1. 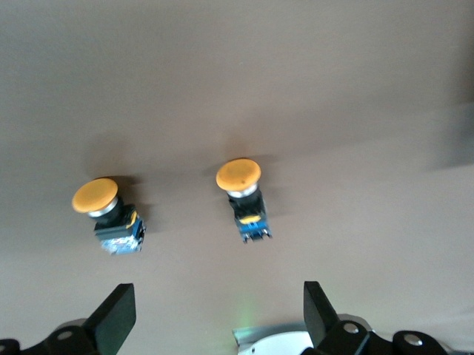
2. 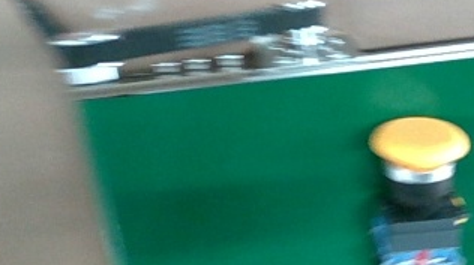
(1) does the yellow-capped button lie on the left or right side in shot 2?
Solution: right
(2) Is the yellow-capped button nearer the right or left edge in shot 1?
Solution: left
